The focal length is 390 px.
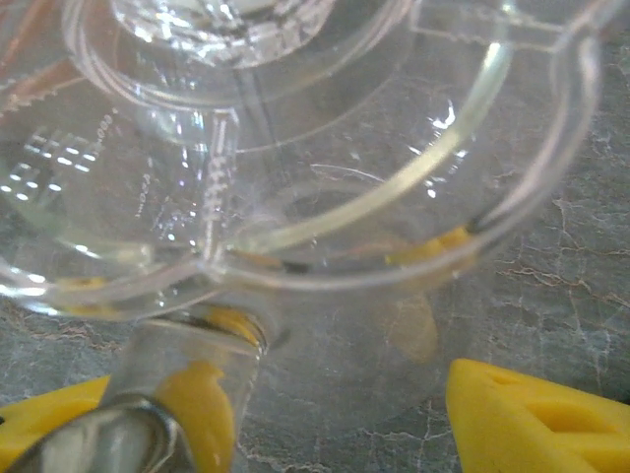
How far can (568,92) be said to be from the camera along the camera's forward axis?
0.17 meters

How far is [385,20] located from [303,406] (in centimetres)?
17.9

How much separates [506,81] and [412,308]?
107 millimetres

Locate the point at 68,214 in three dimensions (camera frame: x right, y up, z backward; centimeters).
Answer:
(-11.4, 0.9, -17.3)

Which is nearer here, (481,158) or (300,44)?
(481,158)

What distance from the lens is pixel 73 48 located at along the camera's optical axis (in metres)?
0.21

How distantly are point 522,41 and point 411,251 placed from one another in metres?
0.12

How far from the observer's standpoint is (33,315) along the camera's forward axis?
0.540 ft

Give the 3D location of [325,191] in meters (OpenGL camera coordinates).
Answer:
(0.003, 0.017, -0.158)

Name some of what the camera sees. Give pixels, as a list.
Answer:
- clear graduated plastic jug (325, 227)

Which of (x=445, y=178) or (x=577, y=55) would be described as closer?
(x=445, y=178)

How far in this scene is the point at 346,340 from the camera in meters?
0.14

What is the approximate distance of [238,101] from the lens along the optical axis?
18.5 centimetres

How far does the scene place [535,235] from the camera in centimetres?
14.8

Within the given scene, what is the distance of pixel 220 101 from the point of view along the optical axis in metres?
0.19

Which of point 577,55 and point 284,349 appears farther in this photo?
point 577,55

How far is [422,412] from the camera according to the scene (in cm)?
12.9

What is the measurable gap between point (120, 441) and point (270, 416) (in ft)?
0.26
